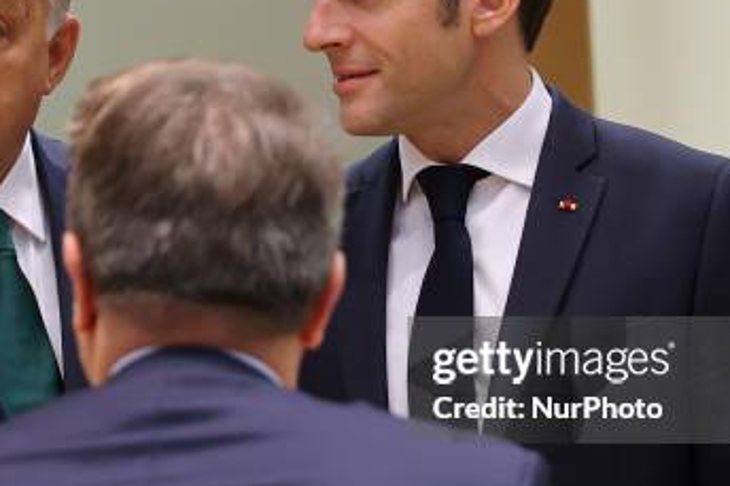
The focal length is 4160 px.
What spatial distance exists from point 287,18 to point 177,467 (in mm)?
5501

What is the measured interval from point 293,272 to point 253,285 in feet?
0.13

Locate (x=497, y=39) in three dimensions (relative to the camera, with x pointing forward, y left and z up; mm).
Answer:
(5351, -170, 262)

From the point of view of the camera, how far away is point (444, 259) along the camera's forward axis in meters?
5.06

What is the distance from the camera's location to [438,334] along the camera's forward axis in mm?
5018

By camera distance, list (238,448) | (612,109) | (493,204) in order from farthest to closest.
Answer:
(612,109) → (493,204) → (238,448)

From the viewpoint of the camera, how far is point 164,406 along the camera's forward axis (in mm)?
3004

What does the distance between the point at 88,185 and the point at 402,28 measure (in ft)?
6.95

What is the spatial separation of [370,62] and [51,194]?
0.43 m

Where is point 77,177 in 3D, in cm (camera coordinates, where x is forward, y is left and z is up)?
(321, 22, 5)

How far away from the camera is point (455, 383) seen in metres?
4.98

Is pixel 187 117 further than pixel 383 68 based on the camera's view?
No

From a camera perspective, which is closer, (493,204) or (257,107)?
(257,107)

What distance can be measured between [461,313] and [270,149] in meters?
1.95

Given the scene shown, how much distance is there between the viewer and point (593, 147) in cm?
520

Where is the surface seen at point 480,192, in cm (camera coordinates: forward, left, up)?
(521, -14, 6)

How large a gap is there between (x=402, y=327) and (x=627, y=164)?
0.36 m

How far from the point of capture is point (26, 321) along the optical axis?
4.92 metres

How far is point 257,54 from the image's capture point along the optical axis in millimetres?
8356

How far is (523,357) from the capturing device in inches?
196

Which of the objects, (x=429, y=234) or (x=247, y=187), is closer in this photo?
(x=247, y=187)

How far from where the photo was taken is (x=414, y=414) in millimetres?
4979

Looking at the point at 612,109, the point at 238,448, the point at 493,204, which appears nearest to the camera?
the point at 238,448
